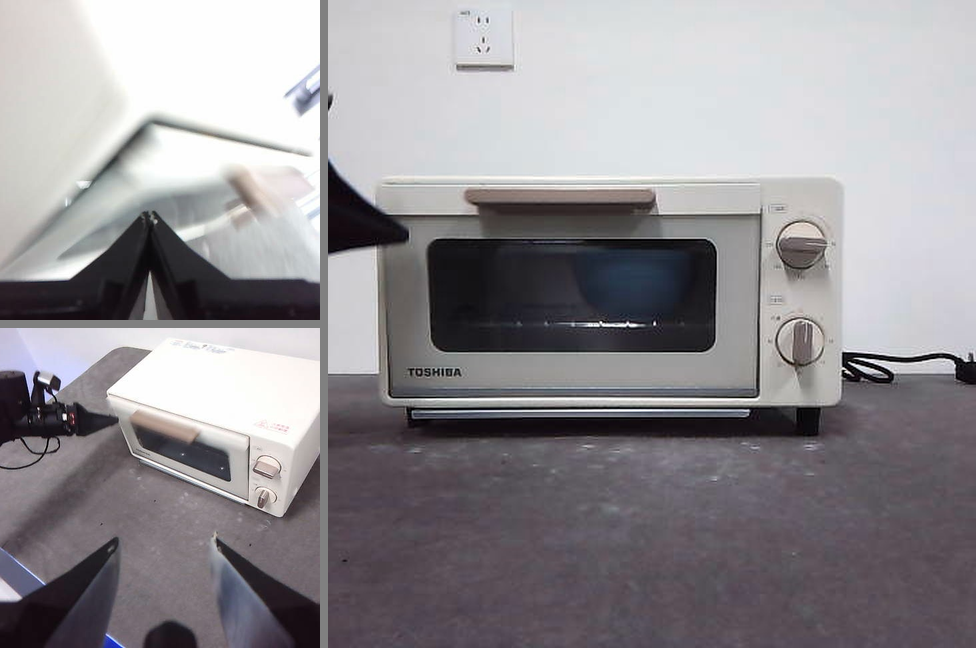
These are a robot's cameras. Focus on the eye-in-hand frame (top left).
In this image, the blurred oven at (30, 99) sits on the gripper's left.
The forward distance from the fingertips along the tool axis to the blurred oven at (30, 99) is 3.3cm.
